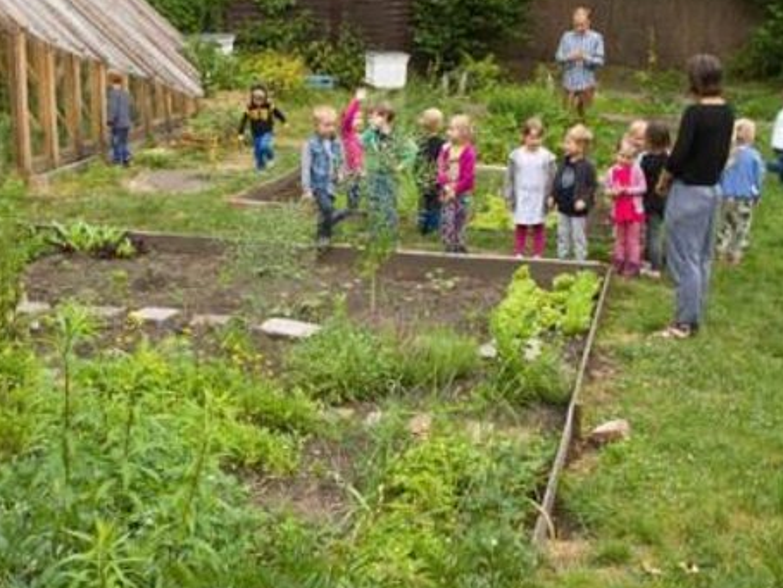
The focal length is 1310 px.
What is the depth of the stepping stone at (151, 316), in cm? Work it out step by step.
Opposite edges: (128, 316), (179, 315)
True span ~ 31.5 cm
Span in pixels = sqrt((179 - 128)**2 + (316 - 315)**2) = 51 px
Depth = focal length * true span / span in pixels = 1310 * 31.5 / 51 = 809.1 cm
